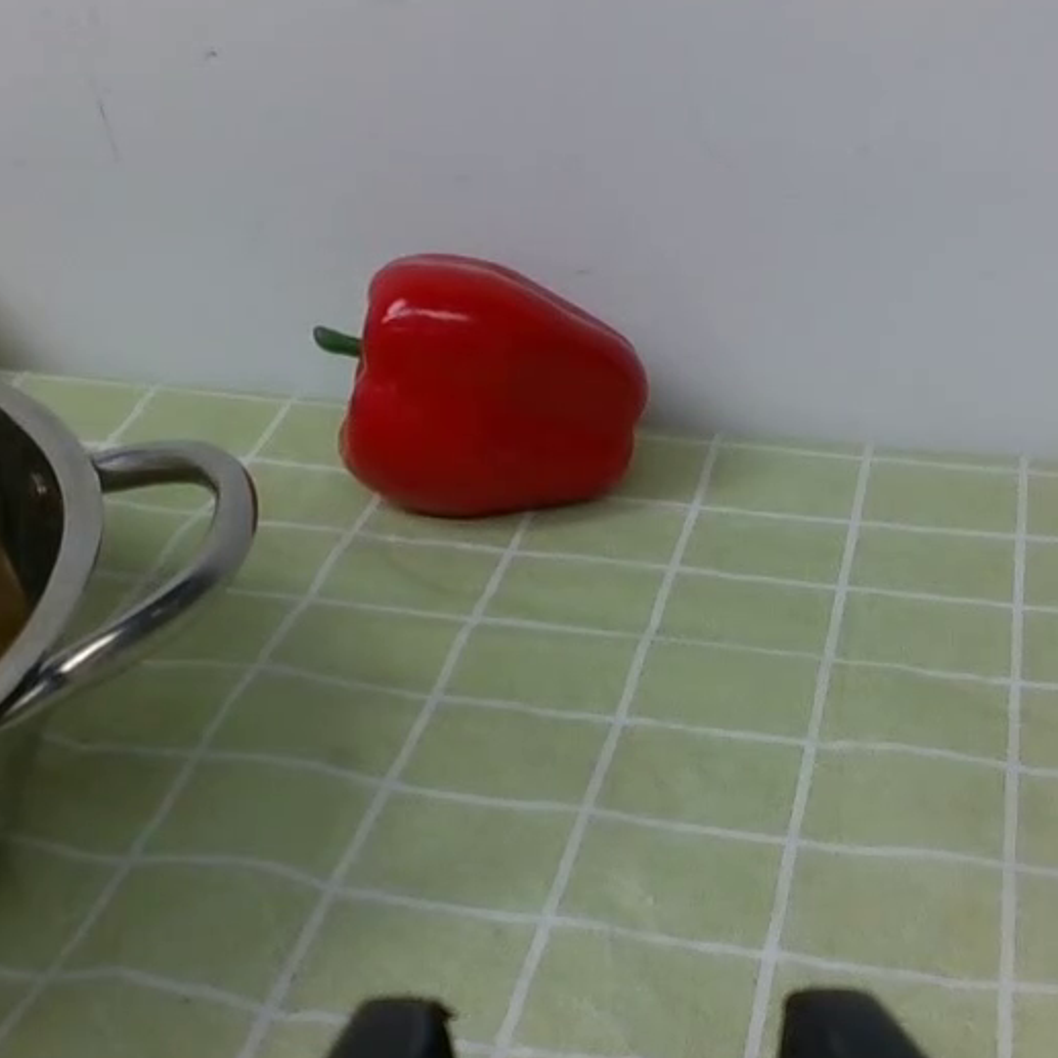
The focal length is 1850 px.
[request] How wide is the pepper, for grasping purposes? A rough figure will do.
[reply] about 0.09 metres
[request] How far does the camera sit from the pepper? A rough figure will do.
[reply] about 0.53 metres
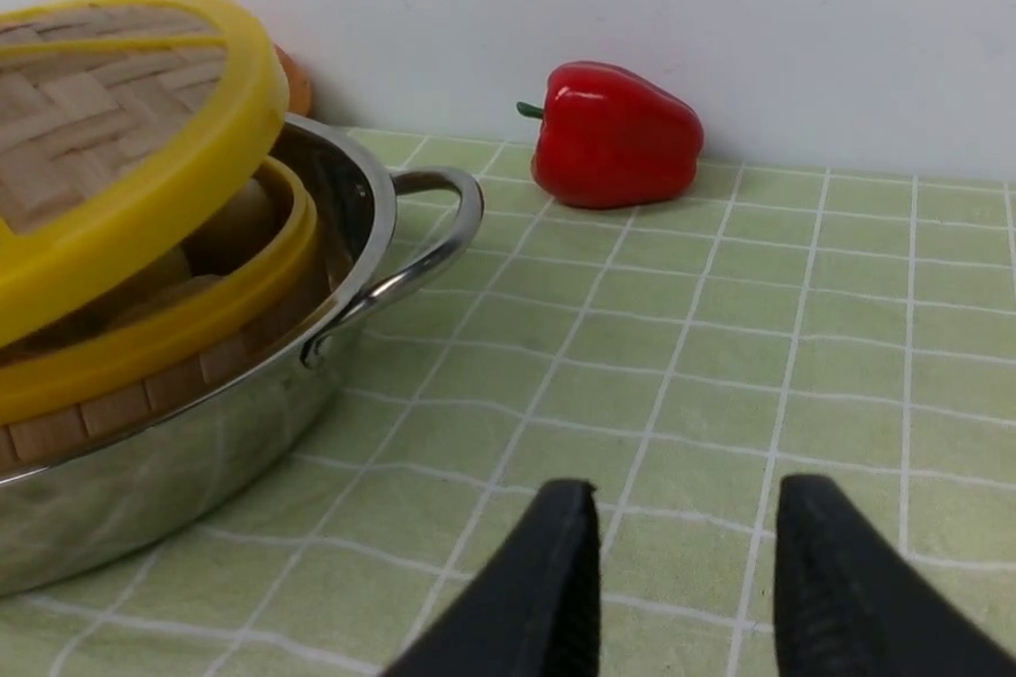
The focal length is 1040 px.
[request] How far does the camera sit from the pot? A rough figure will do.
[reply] about 0.30 metres
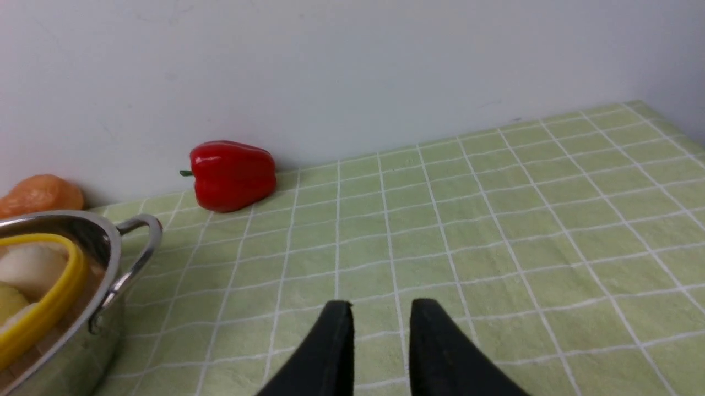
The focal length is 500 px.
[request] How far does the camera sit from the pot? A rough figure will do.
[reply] about 0.32 metres
